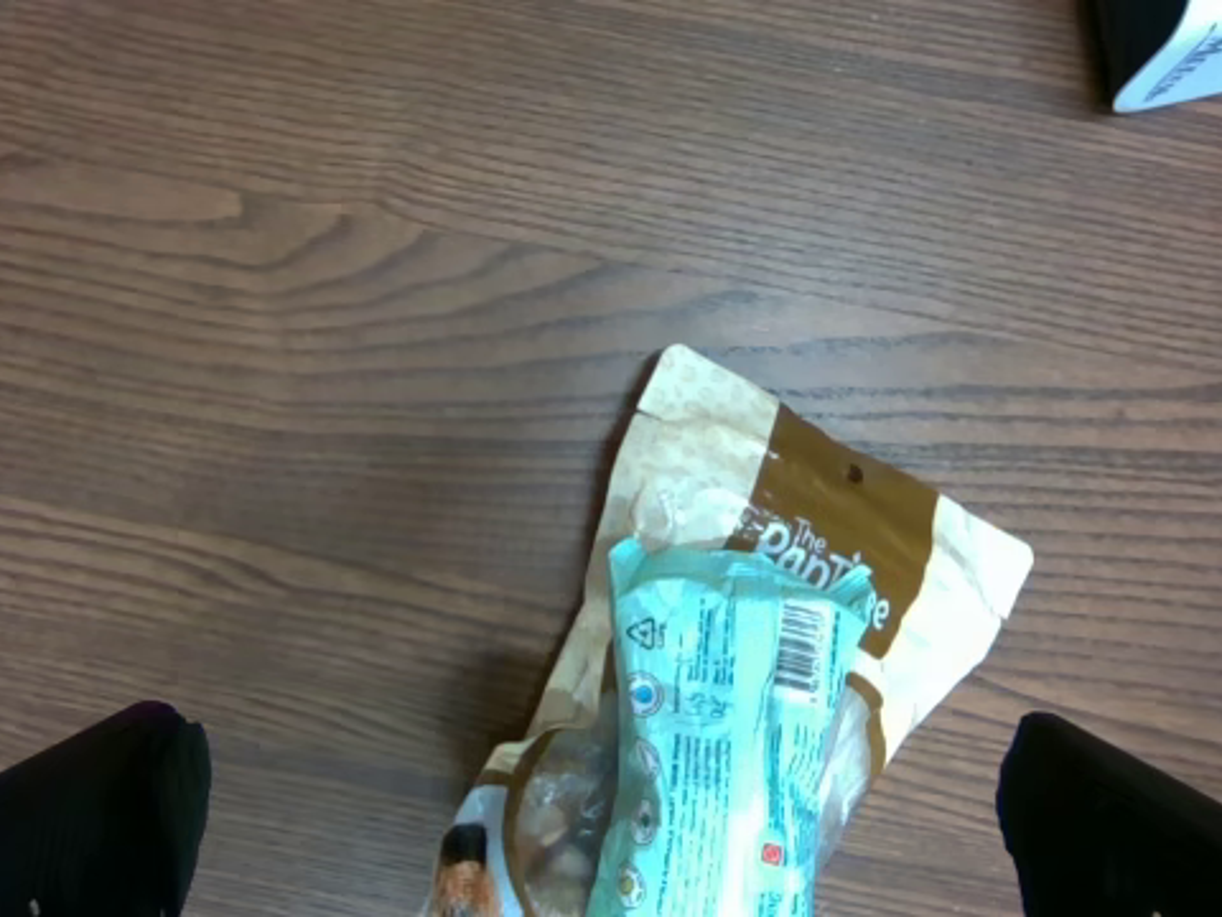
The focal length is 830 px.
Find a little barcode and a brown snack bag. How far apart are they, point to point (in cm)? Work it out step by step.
Little barcode: pixel (803, 635), depth ≈ 24.3 cm
Brown snack bag: pixel (734, 480), depth ≈ 26.2 cm
Offset in the image plane ≈ 4.8 cm
Depth offset = 26.2 - 24.3 = 1.9 cm
Total distance = √(offset in the image plane² + depth offset²) = √(4.8² + 1.9²) = 5.2 cm
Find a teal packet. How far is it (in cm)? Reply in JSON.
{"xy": [734, 638], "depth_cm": 24.3}
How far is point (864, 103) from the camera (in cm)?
29.7
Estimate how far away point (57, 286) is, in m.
0.30
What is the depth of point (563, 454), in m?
0.30
